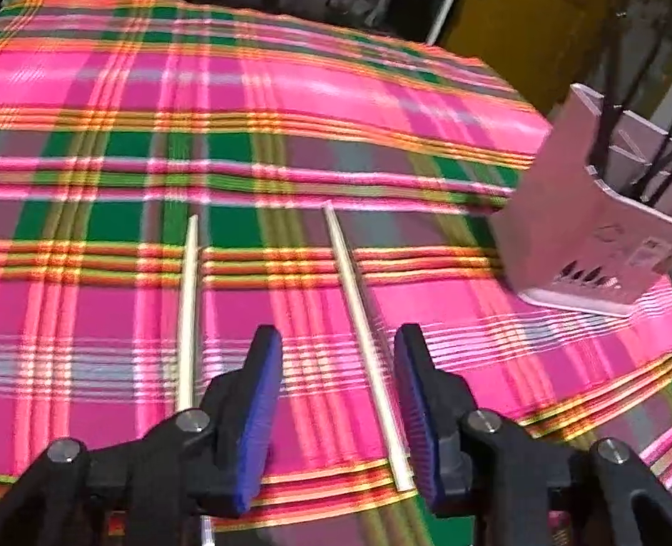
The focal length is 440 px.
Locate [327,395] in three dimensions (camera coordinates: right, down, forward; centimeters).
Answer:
(-0.4, 6.3, 21.9)

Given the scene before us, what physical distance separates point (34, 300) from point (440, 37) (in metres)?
1.634

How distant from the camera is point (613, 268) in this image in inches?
11.36

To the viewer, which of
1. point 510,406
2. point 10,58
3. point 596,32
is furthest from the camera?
point 596,32

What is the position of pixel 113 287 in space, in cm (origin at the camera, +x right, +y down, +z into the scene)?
(-12.0, 1.0, 21.6)

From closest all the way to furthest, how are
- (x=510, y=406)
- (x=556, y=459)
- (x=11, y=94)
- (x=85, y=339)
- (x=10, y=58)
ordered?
1. (x=556, y=459)
2. (x=85, y=339)
3. (x=510, y=406)
4. (x=11, y=94)
5. (x=10, y=58)

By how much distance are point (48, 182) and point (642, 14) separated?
4.109 meters

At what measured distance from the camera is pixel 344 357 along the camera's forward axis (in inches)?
9.29

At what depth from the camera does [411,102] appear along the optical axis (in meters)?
0.454

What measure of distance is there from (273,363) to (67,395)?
133mm

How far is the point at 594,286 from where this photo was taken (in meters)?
0.305

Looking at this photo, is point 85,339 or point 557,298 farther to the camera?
point 557,298

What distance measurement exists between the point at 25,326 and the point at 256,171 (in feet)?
0.620

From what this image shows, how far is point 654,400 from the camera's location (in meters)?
0.277

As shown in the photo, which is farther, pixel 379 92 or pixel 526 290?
pixel 379 92

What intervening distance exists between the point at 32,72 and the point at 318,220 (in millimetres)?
304

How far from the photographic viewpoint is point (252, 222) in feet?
0.906

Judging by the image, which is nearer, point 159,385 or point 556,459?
point 556,459

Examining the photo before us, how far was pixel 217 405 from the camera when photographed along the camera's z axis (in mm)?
90

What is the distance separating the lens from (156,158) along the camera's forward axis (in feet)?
0.929

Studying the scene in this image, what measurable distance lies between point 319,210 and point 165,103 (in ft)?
0.534

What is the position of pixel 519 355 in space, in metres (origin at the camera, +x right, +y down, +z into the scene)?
(0.121, 0.056, 0.270)

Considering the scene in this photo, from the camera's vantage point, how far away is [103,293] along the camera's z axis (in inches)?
8.36
